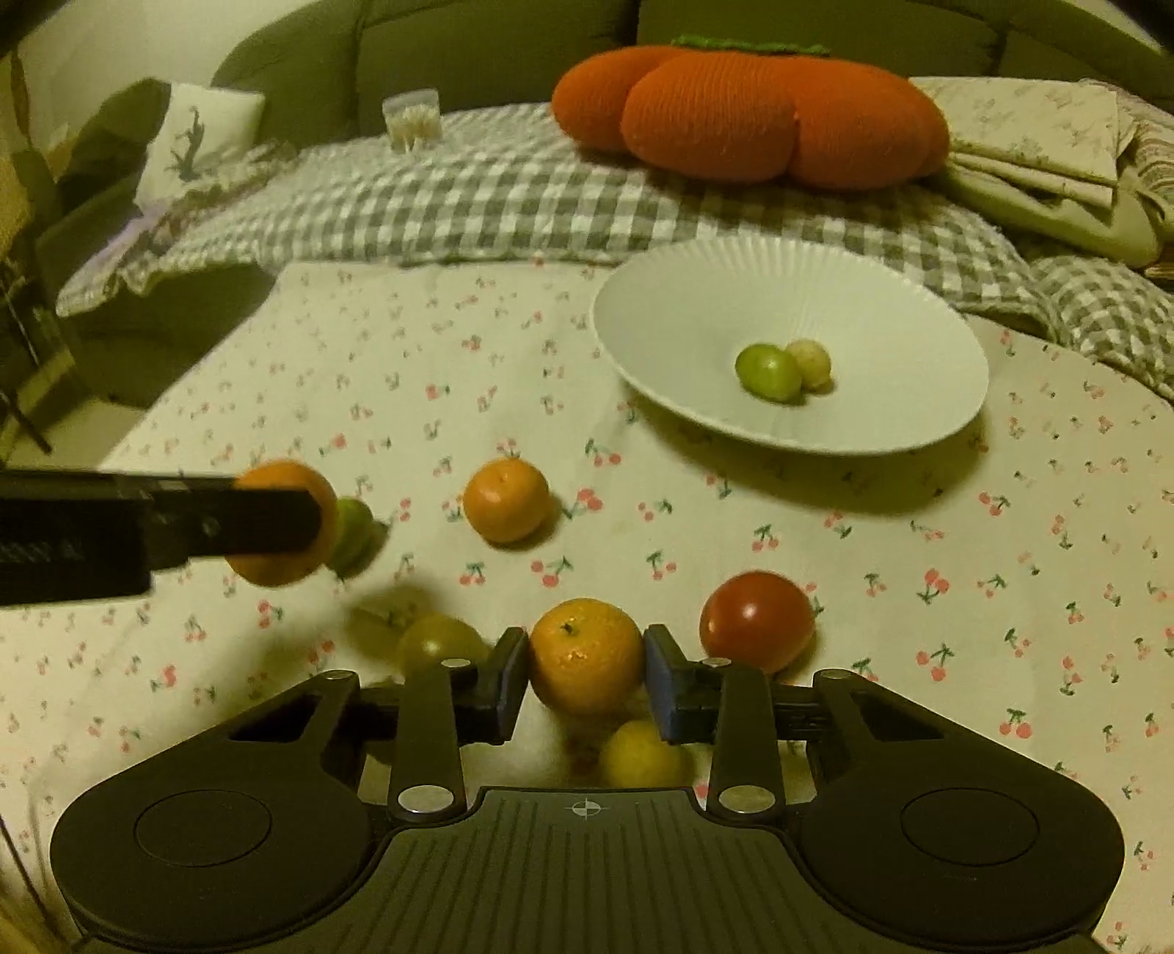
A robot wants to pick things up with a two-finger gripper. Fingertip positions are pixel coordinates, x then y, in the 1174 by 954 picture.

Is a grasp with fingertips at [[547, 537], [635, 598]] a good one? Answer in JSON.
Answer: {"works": false, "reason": "misses"}

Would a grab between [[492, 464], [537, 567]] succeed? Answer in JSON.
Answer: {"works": true}

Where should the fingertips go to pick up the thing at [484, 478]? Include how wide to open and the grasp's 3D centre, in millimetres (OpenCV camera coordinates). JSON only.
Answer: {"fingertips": [[455, 490], [575, 532]], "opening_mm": 60, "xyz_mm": [-33, 1, 229]}

